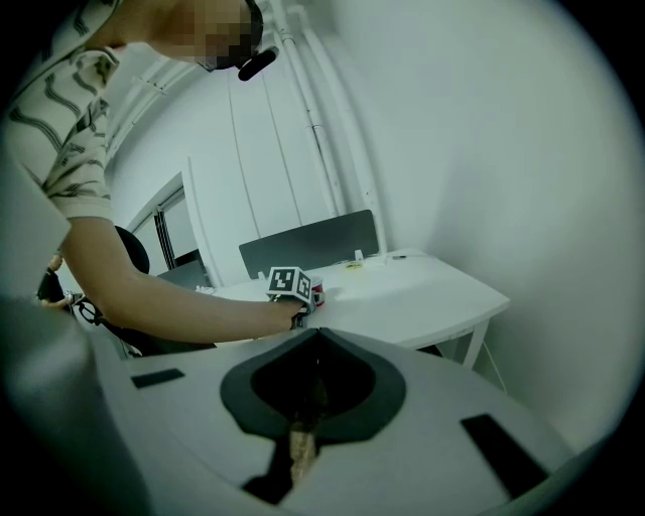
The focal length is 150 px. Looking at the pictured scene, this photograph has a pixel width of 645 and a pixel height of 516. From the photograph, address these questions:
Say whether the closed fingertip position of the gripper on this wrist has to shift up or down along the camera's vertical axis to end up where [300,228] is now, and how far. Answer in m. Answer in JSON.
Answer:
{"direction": "up", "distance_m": 0.211}

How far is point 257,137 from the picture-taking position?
0.825 metres

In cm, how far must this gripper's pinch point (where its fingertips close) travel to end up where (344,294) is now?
42.7

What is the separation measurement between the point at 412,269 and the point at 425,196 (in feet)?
1.756

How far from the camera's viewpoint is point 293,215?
3.047ft

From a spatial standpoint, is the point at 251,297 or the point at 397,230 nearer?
the point at 251,297

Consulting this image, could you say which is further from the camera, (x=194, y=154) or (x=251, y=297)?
(x=194, y=154)

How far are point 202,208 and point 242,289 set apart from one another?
2.436 ft

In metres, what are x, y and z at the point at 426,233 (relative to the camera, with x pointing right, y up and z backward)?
(0.637, 0.145, -0.812)

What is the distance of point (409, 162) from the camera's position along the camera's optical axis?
754 mm

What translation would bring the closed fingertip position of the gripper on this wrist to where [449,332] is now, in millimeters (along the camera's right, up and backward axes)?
(273, -101, -136)

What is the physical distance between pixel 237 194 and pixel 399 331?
3.767 ft

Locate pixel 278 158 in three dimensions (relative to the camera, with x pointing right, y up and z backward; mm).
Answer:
(-265, 621, -850)

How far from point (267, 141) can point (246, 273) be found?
0.927 metres

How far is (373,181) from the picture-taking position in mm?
756

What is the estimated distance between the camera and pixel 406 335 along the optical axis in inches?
10.67

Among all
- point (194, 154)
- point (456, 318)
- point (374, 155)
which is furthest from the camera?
point (194, 154)

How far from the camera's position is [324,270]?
816mm

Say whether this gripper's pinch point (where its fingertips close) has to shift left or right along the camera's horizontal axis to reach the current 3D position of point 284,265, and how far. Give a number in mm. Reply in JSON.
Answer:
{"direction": "left", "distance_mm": 207}

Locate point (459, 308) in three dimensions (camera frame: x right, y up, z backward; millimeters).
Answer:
(318, -118, -272)

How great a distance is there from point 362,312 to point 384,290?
0.125m

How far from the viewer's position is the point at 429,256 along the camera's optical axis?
1.959ft

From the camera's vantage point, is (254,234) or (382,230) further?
(254,234)

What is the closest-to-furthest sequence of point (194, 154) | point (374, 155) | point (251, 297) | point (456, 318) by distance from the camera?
1. point (456, 318)
2. point (251, 297)
3. point (374, 155)
4. point (194, 154)

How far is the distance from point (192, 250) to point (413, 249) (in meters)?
1.859

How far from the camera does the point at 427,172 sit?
0.703 m

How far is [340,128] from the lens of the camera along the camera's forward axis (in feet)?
2.514
